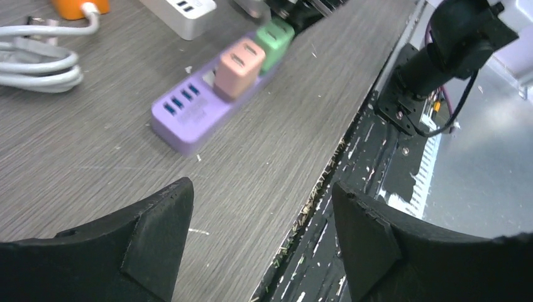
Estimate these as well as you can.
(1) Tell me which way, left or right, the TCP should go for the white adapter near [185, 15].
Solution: left
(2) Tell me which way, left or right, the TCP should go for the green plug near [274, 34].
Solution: right
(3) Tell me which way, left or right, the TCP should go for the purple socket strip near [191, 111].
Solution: left
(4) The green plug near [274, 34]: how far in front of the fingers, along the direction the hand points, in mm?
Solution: 169 millimetres
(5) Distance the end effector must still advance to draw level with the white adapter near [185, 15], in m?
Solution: 0.216 metres
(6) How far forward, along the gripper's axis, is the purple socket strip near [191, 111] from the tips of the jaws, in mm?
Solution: 103 millimetres
